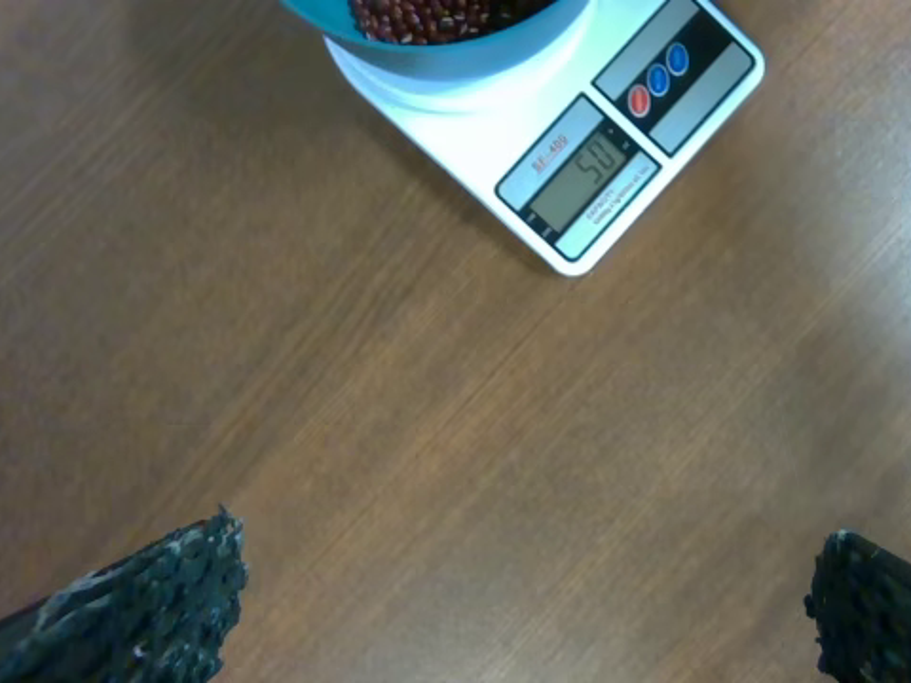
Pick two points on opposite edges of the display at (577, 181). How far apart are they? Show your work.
True size ≈ 5.1 cm
Edges: (543, 218), (612, 145)
Size in pixels = sqrt((612 - 543)^2 + (218 - 145)^2) = 100 px
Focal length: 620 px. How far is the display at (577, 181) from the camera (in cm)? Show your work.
Distance from the camera = focal length * true size / size in pixels = 620 * 5.1 / 100 = 31.6 cm
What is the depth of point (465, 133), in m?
0.308
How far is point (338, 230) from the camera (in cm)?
33.2
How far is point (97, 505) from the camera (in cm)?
32.9
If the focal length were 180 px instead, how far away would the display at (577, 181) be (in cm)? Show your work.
Distance from the camera = focal length * true size / size in pixels = 180 * 5.1 / 100 = 9.2 cm
